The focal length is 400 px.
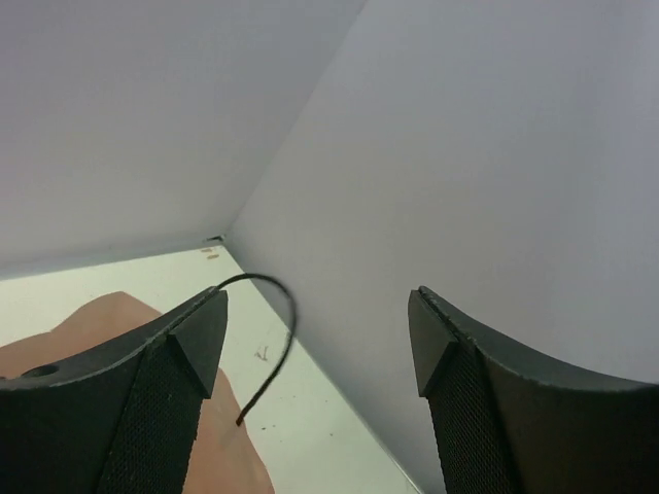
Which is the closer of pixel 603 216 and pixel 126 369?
pixel 126 369

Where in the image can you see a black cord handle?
(293, 315)

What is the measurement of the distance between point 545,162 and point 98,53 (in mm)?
582

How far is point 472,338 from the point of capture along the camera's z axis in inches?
3.64

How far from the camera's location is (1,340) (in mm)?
484

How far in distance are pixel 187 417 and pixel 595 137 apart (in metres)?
0.61

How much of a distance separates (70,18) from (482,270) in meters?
0.61

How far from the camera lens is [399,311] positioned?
2.360ft

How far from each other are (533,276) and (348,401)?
397 mm

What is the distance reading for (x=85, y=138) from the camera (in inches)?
19.51

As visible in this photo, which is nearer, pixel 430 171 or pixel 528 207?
pixel 528 207

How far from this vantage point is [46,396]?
0.06m

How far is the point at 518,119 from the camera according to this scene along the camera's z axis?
58.1 centimetres

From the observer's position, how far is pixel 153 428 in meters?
0.10

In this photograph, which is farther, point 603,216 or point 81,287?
point 81,287

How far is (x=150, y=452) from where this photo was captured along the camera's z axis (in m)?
0.09

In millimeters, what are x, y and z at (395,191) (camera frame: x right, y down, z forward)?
(103, -101, 695)

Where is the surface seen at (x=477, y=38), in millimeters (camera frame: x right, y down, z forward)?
(212, -318, 597)
